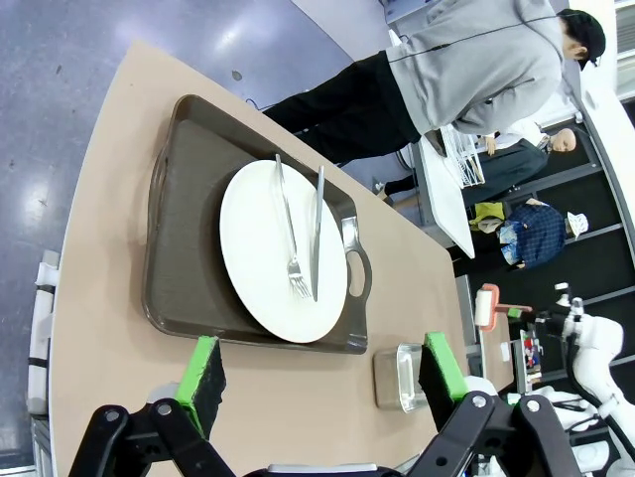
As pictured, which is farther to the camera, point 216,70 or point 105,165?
point 216,70

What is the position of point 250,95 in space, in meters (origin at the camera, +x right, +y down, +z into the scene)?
(-0.377, -0.845, 1.918)

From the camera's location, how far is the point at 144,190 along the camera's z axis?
353 mm

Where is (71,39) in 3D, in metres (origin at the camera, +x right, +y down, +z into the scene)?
(-1.001, -0.837, 1.054)

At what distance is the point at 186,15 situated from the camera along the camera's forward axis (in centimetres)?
162.5

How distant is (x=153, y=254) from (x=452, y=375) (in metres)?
0.308

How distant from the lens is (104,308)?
0.939 ft

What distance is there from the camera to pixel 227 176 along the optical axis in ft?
1.484

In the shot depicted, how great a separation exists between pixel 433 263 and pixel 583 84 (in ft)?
12.507

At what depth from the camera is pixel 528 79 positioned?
921 mm

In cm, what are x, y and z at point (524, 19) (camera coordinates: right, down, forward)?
(64.7, -69.8, 83.0)

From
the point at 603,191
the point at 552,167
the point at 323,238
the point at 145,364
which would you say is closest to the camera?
the point at 145,364

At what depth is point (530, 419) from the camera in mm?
84

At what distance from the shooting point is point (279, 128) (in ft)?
1.903

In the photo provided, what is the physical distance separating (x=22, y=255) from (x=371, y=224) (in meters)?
1.022

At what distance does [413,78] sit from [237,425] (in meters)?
1.095

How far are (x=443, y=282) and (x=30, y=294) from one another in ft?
4.236

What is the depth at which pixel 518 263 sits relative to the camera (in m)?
2.955

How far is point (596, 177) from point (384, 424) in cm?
487.1

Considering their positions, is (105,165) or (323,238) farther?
(323,238)

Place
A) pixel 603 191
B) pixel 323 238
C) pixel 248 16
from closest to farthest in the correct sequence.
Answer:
1. pixel 323 238
2. pixel 248 16
3. pixel 603 191

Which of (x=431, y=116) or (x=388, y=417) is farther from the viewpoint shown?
(x=431, y=116)

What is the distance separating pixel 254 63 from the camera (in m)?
2.031
